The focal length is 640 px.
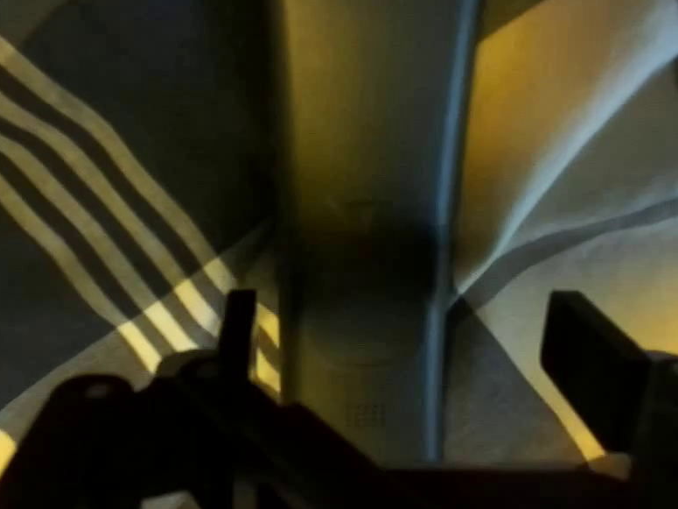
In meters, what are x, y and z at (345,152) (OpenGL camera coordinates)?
(0.001, 0.024, -0.151)

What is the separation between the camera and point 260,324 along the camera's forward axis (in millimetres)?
187

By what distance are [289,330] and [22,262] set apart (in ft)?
0.25

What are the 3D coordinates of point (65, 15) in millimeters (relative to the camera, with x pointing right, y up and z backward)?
(-62, 55, -141)

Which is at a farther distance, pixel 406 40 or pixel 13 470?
pixel 406 40

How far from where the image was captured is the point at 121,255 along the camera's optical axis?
0.17 metres

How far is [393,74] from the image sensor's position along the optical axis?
14.3cm

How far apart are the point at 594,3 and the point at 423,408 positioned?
0.11m

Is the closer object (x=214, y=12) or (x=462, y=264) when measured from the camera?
(x=214, y=12)

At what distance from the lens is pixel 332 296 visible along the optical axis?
16.9cm

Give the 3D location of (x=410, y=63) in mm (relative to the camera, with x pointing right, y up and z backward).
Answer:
(15, 42, -143)

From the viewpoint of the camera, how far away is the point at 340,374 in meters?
0.18

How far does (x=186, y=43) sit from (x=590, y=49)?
0.09 meters

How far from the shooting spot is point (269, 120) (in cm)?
15.9

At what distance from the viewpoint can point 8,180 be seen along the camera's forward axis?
0.529 feet

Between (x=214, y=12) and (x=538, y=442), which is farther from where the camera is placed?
(x=538, y=442)

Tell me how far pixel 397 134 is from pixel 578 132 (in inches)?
1.84

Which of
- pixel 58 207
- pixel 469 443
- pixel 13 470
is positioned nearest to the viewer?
pixel 13 470

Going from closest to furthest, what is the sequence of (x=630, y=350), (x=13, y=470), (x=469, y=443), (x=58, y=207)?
1. (x=13, y=470)
2. (x=630, y=350)
3. (x=58, y=207)
4. (x=469, y=443)

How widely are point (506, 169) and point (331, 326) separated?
0.06 m

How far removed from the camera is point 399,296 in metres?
0.17

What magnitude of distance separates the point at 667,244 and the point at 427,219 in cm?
7.3

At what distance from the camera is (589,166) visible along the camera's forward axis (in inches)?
6.74
